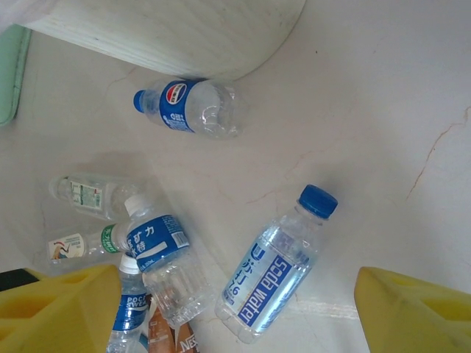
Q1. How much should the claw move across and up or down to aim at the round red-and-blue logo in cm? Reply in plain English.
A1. Jog 6.5 centimeters left and 1.4 centimeters up.

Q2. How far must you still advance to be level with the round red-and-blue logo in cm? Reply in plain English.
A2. The round red-and-blue logo is 24.5 centimeters ahead.

